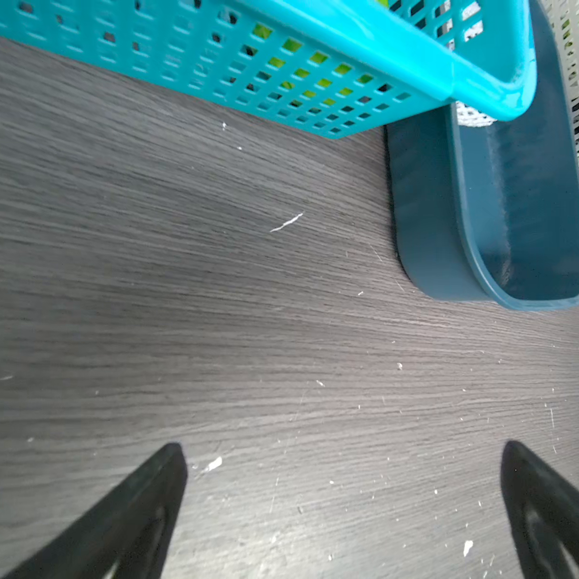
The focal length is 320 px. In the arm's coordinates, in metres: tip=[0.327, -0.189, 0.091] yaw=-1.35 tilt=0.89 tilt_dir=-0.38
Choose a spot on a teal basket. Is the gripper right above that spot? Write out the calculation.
Teal basket: at (333, 67)
Where the gripper would land: (247, 422)
Gap right in the picture ≈ -0.002 m
Gap up in the picture ≈ 0.128 m
Picture right, in the arm's axes = (cos(yaw), sin(yaw)) = (cos(-1.35), sin(-1.35)) = (0.219, -0.976)
Picture up, in the arm's axes = (-sin(yaw), cos(yaw)) = (0.976, 0.219)
Move = gap right × picture right + gap up × picture up = -0.002 × (0.219, -0.976) + 0.128 × (0.976, 0.219) = (0.124, 0.030) m
Target = tip + move = (0.327, -0.189) + (0.124, 0.030) = (0.451, -0.159) m
Length of the move = √(0.124² + 0.030²) = 0.128 m
Lined up (within 0.02 m)? 0.128 ≥ 0.02, so no
